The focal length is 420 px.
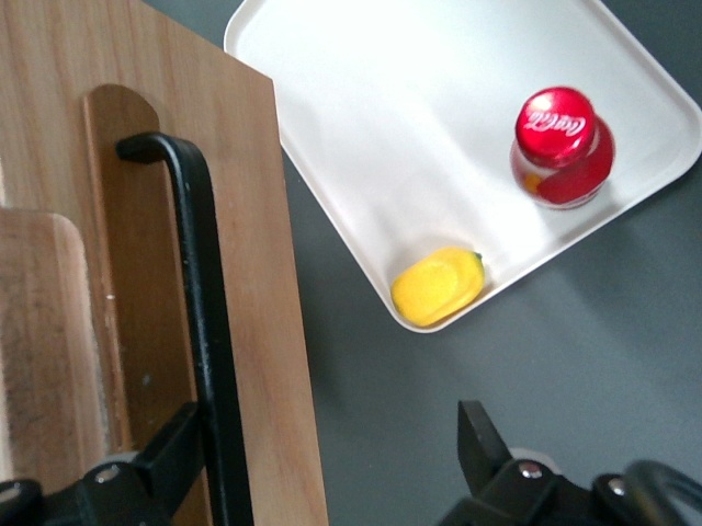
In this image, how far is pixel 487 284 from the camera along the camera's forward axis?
0.35m

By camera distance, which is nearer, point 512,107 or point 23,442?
point 23,442

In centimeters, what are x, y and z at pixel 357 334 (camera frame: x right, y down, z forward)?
(0.1, 7.0, 41.4)

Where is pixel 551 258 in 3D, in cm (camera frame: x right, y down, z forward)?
(15.3, -0.4, 32.9)

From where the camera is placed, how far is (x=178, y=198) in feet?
0.46

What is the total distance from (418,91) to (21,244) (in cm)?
32.2

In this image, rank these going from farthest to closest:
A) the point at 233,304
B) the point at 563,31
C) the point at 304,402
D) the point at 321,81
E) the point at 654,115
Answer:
1. the point at 321,81
2. the point at 563,31
3. the point at 654,115
4. the point at 304,402
5. the point at 233,304

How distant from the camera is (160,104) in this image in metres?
0.17

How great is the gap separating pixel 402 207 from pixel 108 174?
10.62 inches

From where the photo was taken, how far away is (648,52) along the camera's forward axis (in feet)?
0.97

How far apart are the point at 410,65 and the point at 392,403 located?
0.31 meters

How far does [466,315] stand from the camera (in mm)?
365

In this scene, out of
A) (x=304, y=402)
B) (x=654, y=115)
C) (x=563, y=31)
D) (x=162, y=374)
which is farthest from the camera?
(x=563, y=31)

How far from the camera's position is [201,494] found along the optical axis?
0.471 feet

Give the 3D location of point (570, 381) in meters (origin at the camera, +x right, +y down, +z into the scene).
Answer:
(0.170, 0.094, 0.332)

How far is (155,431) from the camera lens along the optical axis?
141 mm

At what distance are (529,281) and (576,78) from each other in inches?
6.20

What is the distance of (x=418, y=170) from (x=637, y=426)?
0.867ft

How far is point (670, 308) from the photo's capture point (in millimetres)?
300

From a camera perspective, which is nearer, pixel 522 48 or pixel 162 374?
pixel 162 374

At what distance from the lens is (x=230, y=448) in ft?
0.45

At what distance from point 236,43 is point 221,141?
1.017ft

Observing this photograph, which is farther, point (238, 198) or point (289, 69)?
point (289, 69)
